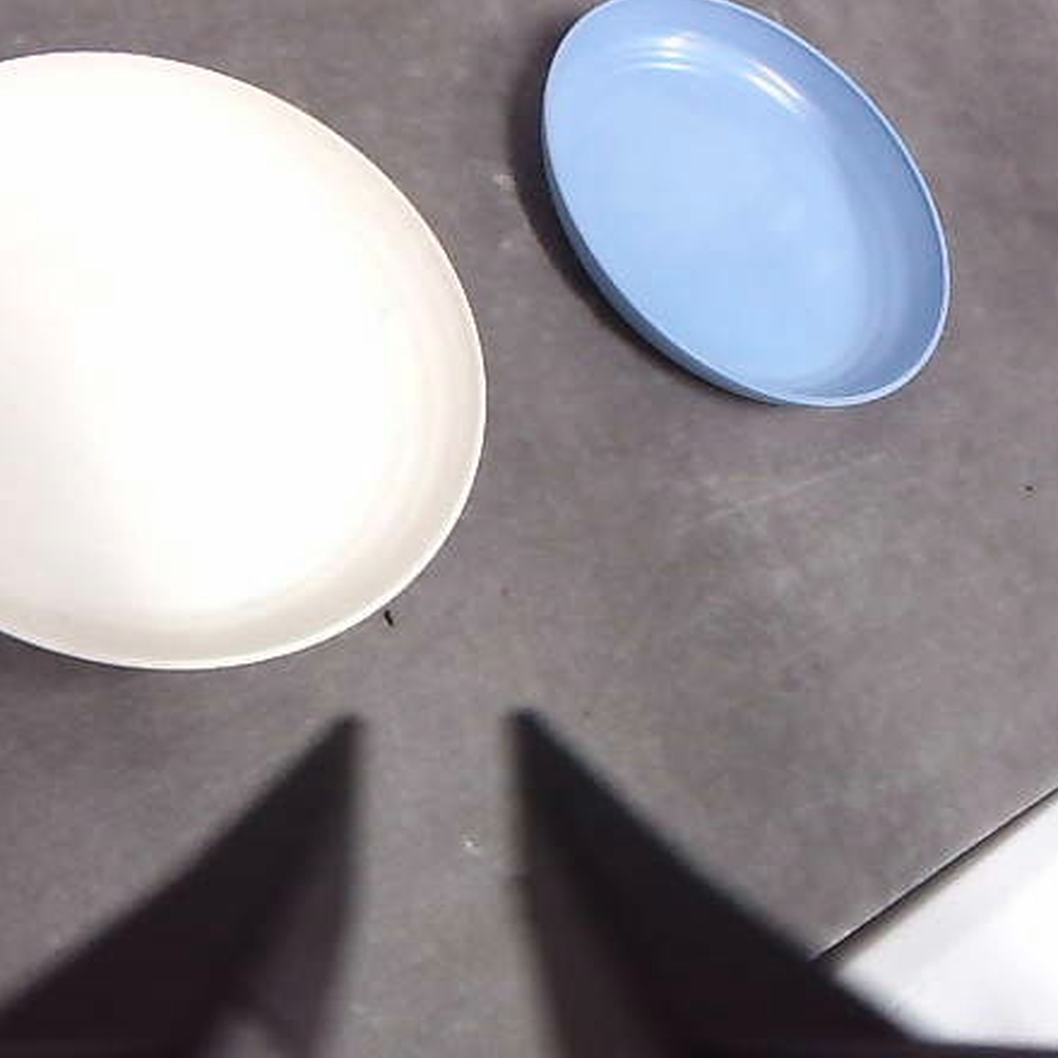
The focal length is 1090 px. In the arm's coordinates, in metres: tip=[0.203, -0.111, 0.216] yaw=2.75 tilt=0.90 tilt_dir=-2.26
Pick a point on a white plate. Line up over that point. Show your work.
White plate: at (133, 359)
Going straight down, the gripper lands at: (183, 931)
Error right in the picture ~ -0.035 m
Error up in the picture ~ 0.163 m
Picture right, in the arm's axes = (cos(yaw), sin(yaw)) = (cos(2.75), sin(2.75)) = (-0.924, 0.382)
Picture up, in the arm's axes = (-sin(yaw), cos(yaw)) = (-0.382, -0.924)
Move = error right * picture right + error up * picture up = -0.035 * (-0.924, 0.382) + 0.163 * (-0.382, -0.924) = (-0.030, -0.164) m
Target = tip + move = (0.203, -0.111) + (-0.030, -0.164) = (0.173, -0.275) m
Length of the move = sqrt((-0.030)**2 + (-0.164)**2) = 0.167 m
Lined up to begin with (within 0.02 m)? 0.167 >= 0.02, so no
